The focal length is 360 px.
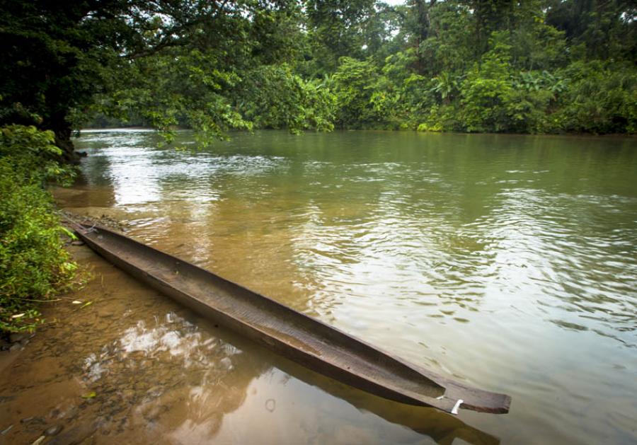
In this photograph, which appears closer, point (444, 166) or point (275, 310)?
point (275, 310)

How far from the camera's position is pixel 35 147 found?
240 inches

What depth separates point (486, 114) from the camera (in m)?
29.8

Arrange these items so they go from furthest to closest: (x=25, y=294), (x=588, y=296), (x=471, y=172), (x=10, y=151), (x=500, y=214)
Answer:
(x=471, y=172) > (x=500, y=214) > (x=10, y=151) > (x=588, y=296) > (x=25, y=294)

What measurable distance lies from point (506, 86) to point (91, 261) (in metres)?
31.8

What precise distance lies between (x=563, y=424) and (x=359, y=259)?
3252mm

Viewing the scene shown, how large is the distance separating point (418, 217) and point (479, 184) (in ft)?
14.7

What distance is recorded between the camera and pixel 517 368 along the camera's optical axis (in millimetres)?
3133

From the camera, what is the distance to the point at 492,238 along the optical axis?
6281 millimetres

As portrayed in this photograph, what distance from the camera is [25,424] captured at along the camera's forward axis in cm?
252

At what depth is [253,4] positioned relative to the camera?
442 inches

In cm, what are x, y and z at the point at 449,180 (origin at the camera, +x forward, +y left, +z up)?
(1166, -420, 134)

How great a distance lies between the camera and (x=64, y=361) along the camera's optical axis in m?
3.19

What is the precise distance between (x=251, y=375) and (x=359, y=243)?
3.49 m

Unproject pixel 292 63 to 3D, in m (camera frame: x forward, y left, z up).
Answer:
(13.70, 0.98, 6.02)

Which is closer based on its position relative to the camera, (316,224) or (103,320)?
(103,320)

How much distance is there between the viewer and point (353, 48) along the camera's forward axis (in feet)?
137

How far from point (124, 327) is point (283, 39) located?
1133cm

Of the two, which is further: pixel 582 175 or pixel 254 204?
pixel 582 175

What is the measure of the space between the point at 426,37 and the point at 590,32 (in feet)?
49.6

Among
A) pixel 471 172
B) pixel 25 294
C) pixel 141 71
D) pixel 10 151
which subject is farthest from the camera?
pixel 471 172

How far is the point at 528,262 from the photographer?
5266 millimetres

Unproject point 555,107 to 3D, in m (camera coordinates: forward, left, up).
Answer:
(27.77, -18.13, 8.78)
